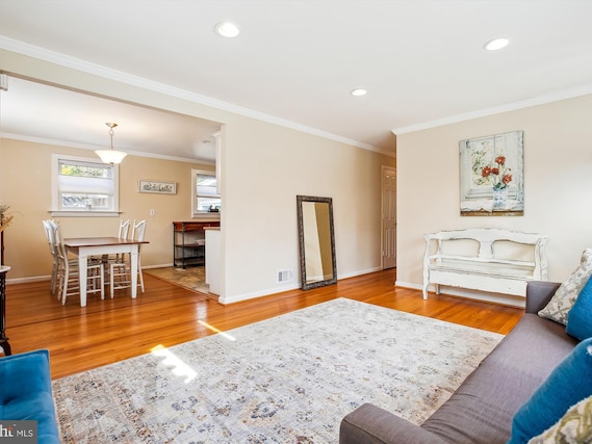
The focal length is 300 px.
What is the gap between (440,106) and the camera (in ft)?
12.3

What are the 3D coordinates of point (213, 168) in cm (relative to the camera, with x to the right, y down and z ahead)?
(-200, -130, 741)

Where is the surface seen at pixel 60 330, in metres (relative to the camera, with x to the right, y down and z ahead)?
(-2.18, 1.00, 2.83)

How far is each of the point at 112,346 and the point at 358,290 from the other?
3090 mm

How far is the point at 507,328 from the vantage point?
288cm

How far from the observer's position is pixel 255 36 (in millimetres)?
2331

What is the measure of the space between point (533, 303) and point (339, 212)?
3365mm

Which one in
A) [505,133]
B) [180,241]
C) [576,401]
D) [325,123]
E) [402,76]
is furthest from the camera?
[180,241]

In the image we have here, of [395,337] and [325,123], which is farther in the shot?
[325,123]

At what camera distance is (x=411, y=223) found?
4.55 m

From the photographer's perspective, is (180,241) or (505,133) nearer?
(505,133)

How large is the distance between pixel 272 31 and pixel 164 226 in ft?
17.3

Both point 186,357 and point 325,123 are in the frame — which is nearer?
point 186,357

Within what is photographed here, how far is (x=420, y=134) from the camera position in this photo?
14.6 feet

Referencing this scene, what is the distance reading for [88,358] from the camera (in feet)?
7.41

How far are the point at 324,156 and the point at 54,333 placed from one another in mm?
4016

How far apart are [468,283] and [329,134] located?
2987mm

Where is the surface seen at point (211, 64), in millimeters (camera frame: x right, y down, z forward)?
(-763, -1427, 2753)

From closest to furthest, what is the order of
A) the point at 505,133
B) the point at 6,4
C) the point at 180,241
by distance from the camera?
the point at 6,4 < the point at 505,133 < the point at 180,241

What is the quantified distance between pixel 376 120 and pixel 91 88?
3373mm

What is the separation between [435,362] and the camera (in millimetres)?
2173

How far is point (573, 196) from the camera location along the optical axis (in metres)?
3.24

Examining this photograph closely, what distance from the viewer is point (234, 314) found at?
3299mm
